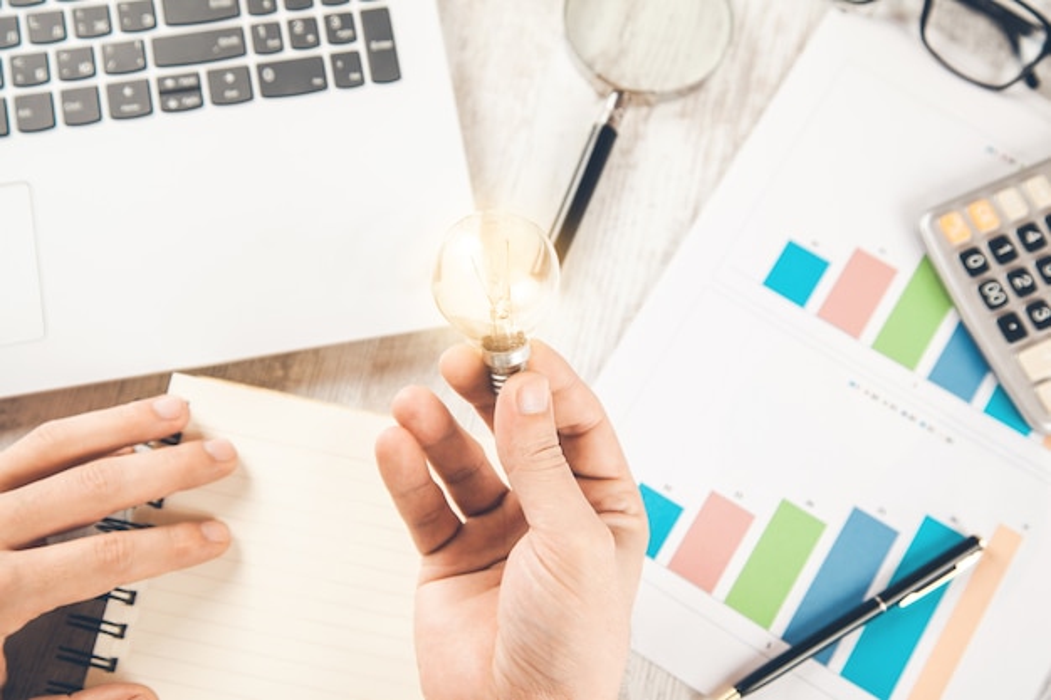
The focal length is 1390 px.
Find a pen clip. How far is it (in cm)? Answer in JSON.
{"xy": [942, 579], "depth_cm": 55.3}
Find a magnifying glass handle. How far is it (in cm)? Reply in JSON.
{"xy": [586, 173], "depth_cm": 56.8}
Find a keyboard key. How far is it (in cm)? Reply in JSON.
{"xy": [198, 47], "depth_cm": 54.8}
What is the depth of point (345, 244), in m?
0.547
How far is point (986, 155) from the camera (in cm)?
59.3
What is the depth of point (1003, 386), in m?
0.572
